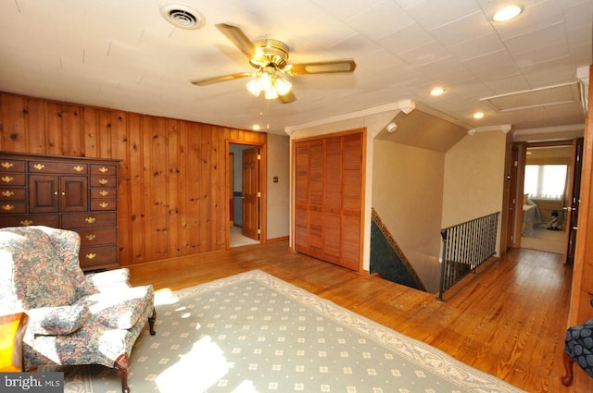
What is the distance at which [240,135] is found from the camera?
5273mm

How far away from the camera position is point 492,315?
276 centimetres

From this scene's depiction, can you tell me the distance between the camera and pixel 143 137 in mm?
4207

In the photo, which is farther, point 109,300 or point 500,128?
point 500,128

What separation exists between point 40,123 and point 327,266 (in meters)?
4.52

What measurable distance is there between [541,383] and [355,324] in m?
1.35

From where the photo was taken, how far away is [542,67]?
232 centimetres

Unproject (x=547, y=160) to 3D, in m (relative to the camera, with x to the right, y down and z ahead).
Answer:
(7.78, -1.12, 8.11)

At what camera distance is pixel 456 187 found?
17.8 ft

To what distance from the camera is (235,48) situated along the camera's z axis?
80.4 inches

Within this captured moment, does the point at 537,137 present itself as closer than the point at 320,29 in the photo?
No

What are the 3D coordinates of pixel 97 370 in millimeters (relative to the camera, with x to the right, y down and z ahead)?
(-1434, 1257, 1884)

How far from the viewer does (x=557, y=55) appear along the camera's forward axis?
209 cm

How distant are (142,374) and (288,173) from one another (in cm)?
477

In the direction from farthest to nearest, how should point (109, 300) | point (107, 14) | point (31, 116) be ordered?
1. point (31, 116)
2. point (109, 300)
3. point (107, 14)

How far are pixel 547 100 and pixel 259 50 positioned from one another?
3.63m

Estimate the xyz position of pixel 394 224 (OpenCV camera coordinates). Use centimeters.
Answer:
(160, 46, 428)

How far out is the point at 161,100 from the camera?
135 inches

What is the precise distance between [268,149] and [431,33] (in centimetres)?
420

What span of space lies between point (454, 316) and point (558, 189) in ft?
30.9

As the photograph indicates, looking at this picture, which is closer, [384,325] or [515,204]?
[384,325]

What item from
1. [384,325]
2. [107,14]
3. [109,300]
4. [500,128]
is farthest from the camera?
[500,128]

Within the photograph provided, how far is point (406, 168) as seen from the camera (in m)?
4.46
